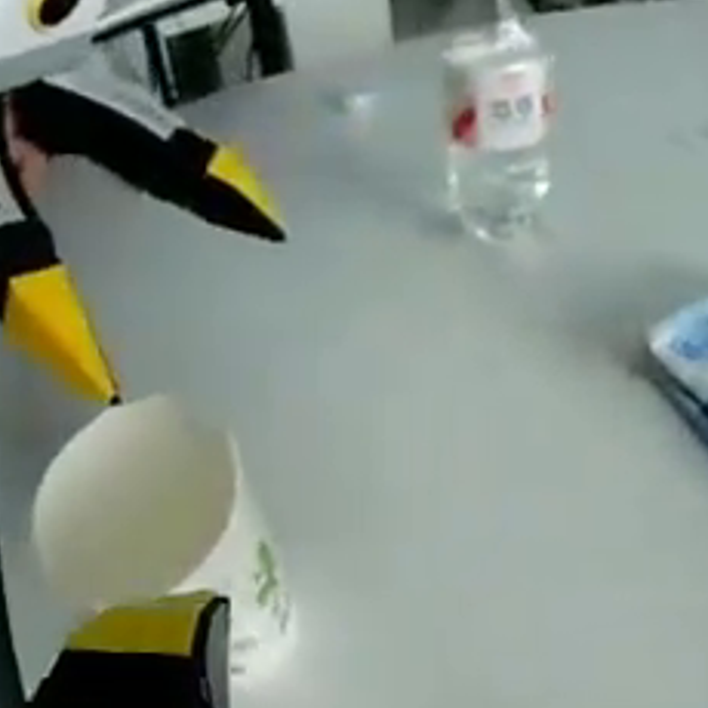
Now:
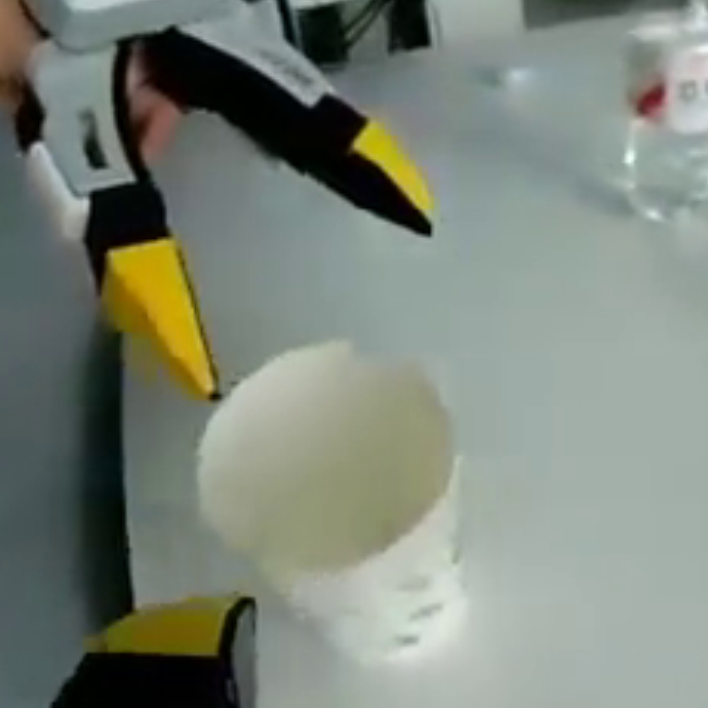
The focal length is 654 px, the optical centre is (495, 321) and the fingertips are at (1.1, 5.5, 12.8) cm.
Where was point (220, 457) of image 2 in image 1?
[46, 509]
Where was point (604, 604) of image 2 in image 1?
[424, 625]
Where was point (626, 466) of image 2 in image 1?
[444, 487]
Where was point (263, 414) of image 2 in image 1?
[84, 460]
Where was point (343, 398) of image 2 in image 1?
[147, 455]
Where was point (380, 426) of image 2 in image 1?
[176, 479]
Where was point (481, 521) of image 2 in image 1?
[308, 550]
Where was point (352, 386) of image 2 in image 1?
[157, 443]
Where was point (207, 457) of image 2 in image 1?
[40, 507]
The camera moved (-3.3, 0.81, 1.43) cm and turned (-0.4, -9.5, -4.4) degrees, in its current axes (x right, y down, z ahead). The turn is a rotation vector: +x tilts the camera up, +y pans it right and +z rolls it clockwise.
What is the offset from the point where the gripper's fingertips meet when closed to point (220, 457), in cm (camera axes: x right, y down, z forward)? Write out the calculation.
In image 1: (46, 509)
Lens distortion: too large to triangulate
Depth: about 15.4 cm
Right of the camera: about -7.0 cm
Down from the camera: about 3.5 cm
Offset = (right, down, depth) - fingertips = (-7.0, 3.5, 15.4) - (1.1, 5.5, 12.8) = (-8.1, -2.0, 2.6) cm
Between the fingers? no
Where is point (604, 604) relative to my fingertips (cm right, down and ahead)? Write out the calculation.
In image 1: (424, 625)
Lens distortion: too large to triangulate
Depth: about 19.6 cm
Right of the camera: about 3.6 cm
Down from the camera: about 9.2 cm
Offset = (right, down, depth) - fingertips = (3.6, 9.2, 19.6) - (1.1, 5.5, 12.8) = (2.5, 3.7, 6.8) cm
Between the fingers? no
